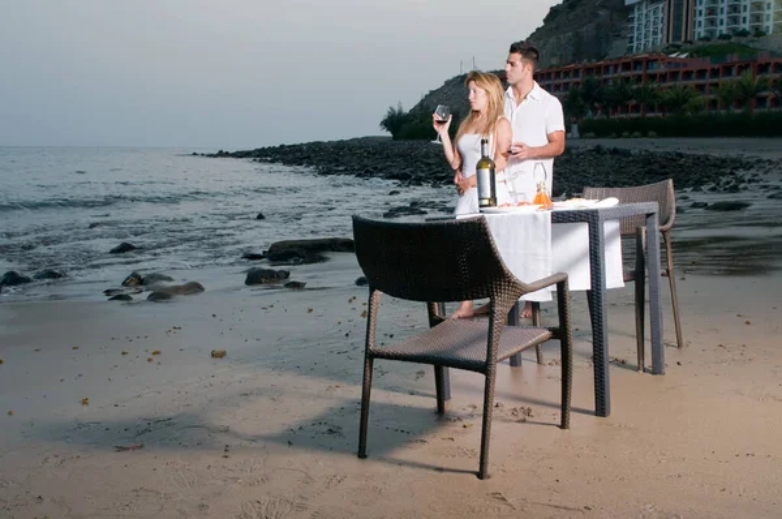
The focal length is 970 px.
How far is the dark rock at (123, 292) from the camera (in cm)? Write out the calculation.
Edges: (103, 292), (142, 292)
Real size ≈ 37.0 cm
Size in the image = 142 − 103 = 39 px
Depth = focal length × real size ÷ size in the image = 970 × 37.0 ÷ 39 = 920.3 cm
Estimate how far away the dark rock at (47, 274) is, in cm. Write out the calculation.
Edges: (34, 275), (65, 274)
Real size ≈ 35.4 cm
Size in the image = √((65 − 34)² + (275 − 274)²) = 31 px
Depth = focal length × real size ÷ size in the image = 970 × 35.4 ÷ 31 = 1107.7 cm
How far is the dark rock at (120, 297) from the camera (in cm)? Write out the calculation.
Edges: (108, 299), (133, 299)
Real size ≈ 21.8 cm
Size in the image = 133 − 108 = 25 px
Depth = focal length × real size ÷ size in the image = 970 × 21.8 ÷ 25 = 845.8 cm
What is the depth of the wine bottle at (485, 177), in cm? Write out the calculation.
Edges: (484, 138), (487, 207)
Real size ≈ 34.7 cm
Size in the image = √((487 − 484)² + (207 − 138)²) = 69 px
Depth = focal length × real size ÷ size in the image = 970 × 34.7 ÷ 69 = 487.8 cm
